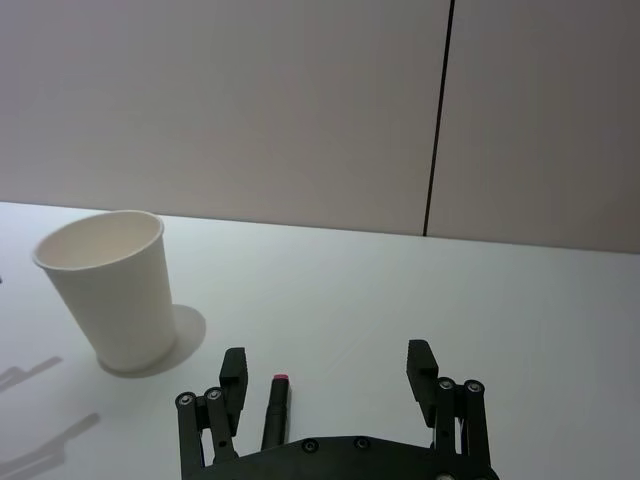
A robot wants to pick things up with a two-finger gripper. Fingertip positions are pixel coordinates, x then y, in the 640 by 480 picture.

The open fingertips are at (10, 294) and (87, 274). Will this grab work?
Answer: Yes

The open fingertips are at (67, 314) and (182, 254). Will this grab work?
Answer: Yes

